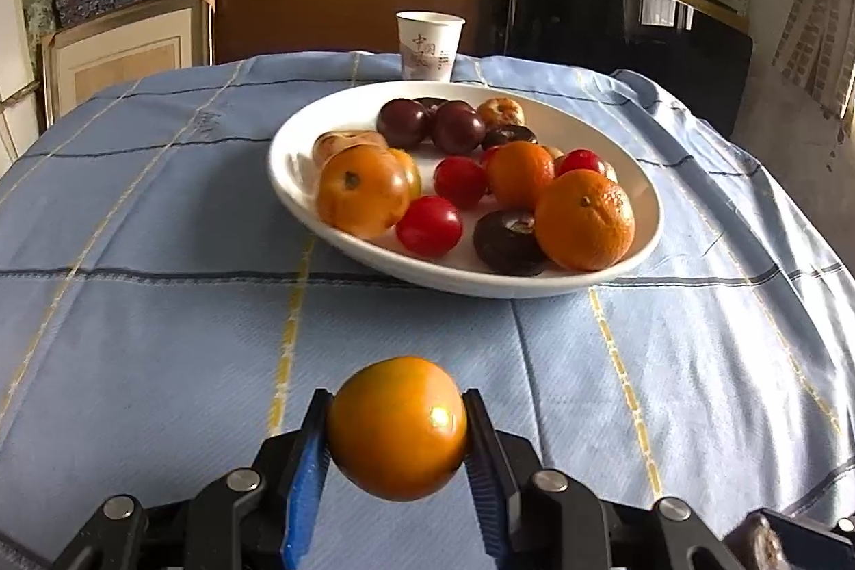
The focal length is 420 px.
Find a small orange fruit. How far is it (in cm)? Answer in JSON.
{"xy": [395, 423], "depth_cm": 9.6}
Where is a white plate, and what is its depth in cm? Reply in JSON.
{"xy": [353, 108], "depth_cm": 31.1}
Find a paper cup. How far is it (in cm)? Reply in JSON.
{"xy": [426, 34], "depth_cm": 37.3}
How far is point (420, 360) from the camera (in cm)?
11.1
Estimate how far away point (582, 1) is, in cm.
90.9
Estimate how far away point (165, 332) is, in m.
0.19
